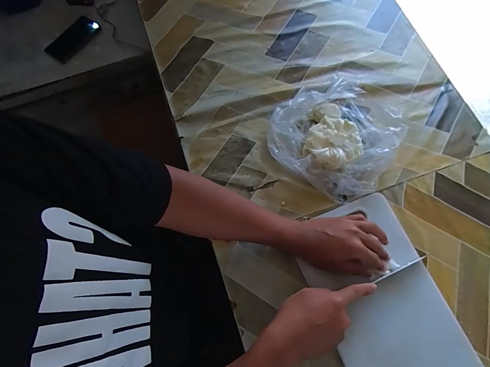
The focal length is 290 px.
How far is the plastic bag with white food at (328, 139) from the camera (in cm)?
55.0
